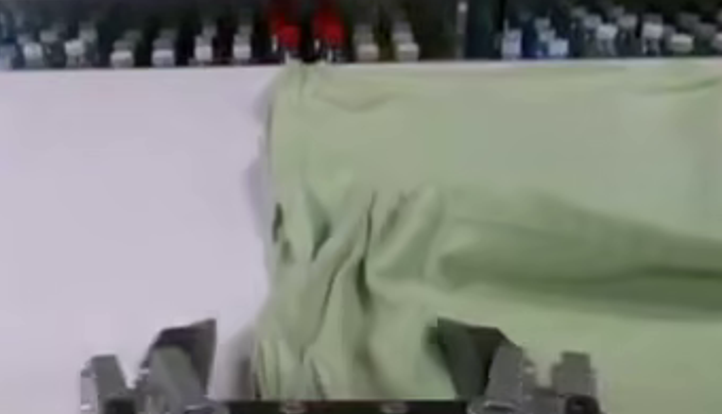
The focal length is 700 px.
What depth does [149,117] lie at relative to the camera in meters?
0.422

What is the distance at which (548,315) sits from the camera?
0.298m

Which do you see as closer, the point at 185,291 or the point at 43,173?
the point at 185,291

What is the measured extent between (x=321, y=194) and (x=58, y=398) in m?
0.155

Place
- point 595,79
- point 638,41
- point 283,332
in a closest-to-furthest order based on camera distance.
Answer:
point 283,332 → point 595,79 → point 638,41

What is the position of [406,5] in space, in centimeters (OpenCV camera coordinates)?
(8.7, -39.9, 138.1)

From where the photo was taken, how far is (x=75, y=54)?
116.2 cm

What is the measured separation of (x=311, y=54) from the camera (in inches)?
49.04

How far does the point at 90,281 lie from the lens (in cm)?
28.6

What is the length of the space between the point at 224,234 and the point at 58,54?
3.429ft

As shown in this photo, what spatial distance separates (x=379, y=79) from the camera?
0.456m

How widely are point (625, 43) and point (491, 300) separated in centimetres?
112.8

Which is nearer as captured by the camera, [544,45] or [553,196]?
[553,196]

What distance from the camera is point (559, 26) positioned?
1.377m

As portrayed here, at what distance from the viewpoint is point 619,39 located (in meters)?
1.304

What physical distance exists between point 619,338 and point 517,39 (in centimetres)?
105.6

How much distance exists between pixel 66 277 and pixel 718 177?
1.055 ft

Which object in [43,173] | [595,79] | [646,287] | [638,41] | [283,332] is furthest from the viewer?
[638,41]

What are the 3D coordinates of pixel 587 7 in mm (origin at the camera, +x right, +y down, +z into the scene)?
(439, -392, 1403)

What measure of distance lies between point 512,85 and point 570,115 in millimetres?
45

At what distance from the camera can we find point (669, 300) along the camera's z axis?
299 mm

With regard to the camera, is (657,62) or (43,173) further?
(657,62)

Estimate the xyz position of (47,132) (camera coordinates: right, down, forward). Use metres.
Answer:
(-0.188, -0.044, 0.401)
